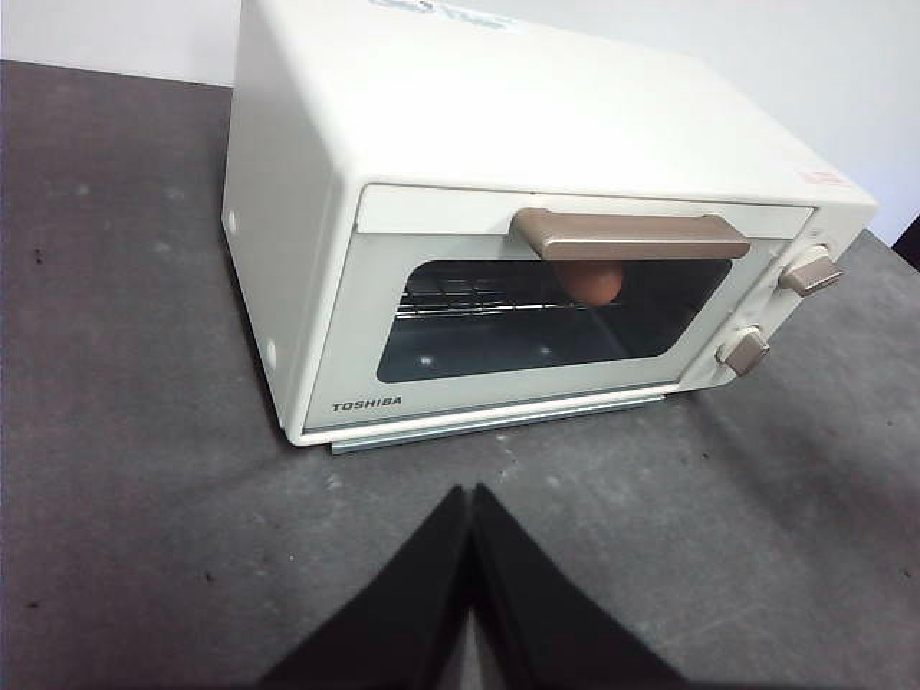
Q1. Quick one: lateral offset from the jaws to the oven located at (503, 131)? In centimetres, please.
A1. right: 1.5 cm

Q2. how far up or down should you move the gripper, in its own frame, to line up on the oven?
(a) up: 5.7 cm
(b) down: 5.7 cm
A2. (a)

Q3. Along the gripper's axis, how far is the oven ahead of the jaws?
(a) 22.7 cm
(b) 42.3 cm
A3. (a)

